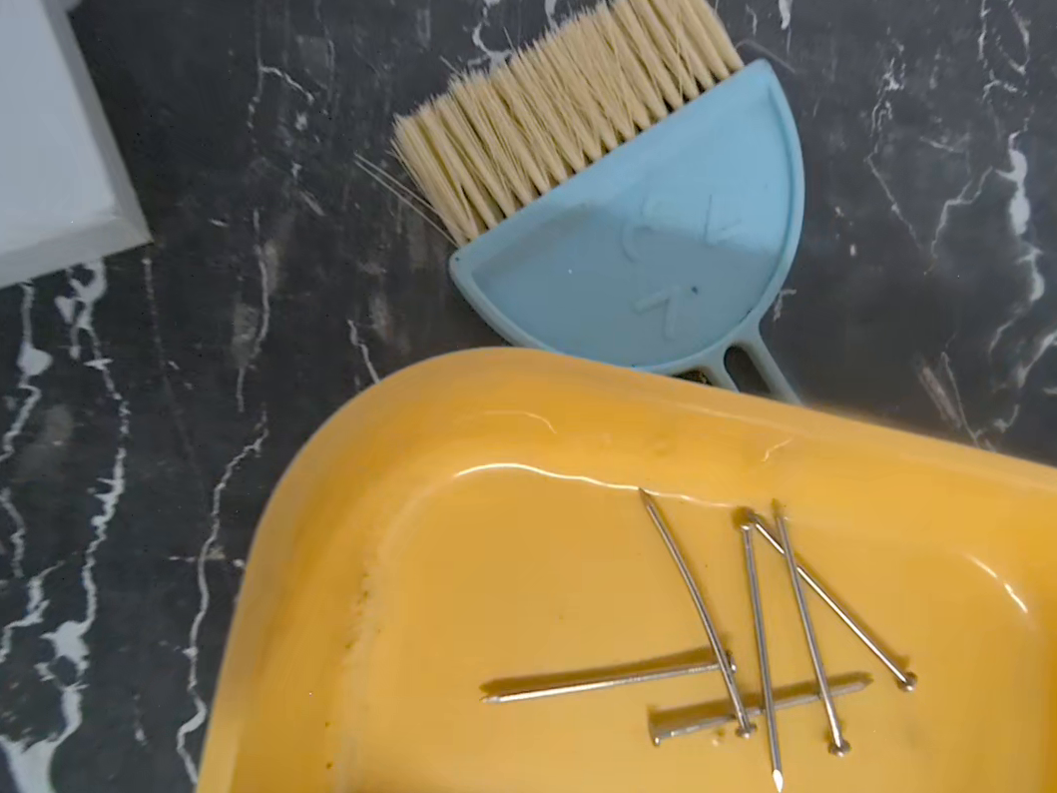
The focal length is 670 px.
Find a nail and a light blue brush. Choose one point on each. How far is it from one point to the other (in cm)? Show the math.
Nail: pixel (648, 511), depth ≈ 20.0 cm
Light blue brush: pixel (608, 167), depth ≈ 20.0 cm
Gap in the image plane ≈ 9.7 cm
Depth gap = 20.0 - 20.0 = 0.0 cm
Straight-line distance = √(gap in the image plane² + depth gap²) = √(9.7² + 0.0²) = 9.7 cm
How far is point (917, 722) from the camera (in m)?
0.214
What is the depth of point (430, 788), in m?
0.184
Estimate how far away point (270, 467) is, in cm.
18.4
